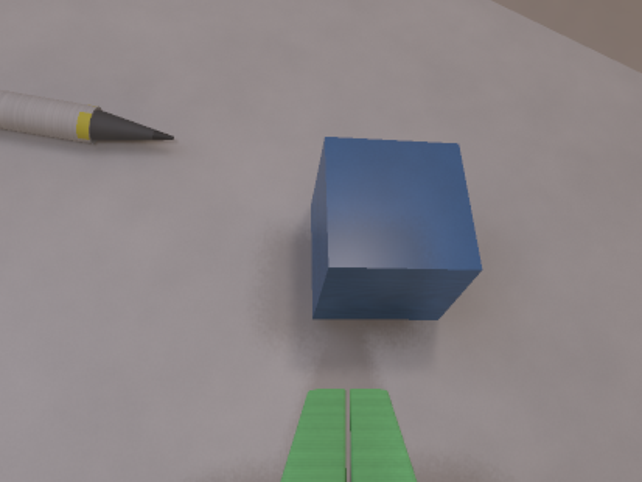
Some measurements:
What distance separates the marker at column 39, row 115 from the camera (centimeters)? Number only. 23.9
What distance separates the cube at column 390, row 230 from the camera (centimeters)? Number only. 19.2
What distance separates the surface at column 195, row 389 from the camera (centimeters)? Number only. 21.4
